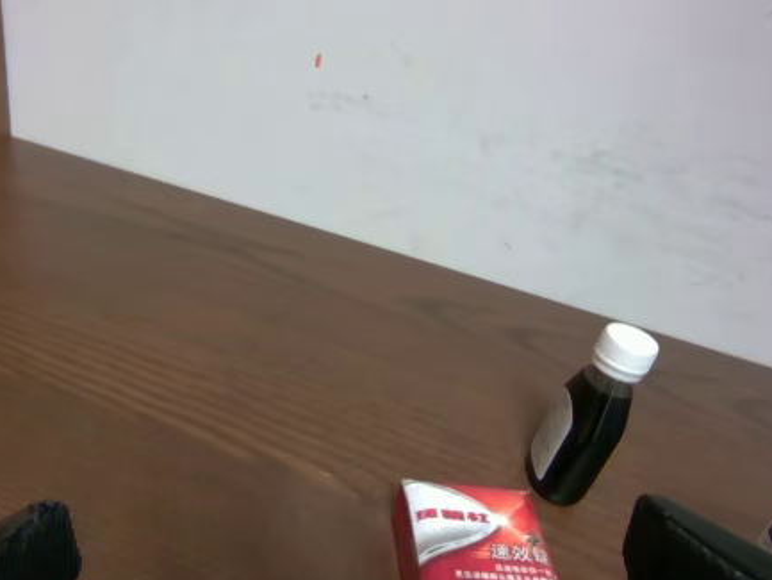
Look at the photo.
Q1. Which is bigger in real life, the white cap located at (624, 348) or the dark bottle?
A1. dark bottle

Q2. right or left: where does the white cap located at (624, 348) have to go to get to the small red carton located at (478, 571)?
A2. left

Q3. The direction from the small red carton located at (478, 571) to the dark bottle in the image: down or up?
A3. up

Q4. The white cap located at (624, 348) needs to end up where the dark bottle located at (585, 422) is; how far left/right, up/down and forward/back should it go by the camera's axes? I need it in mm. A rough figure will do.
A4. left by 13, down by 42, forward by 20

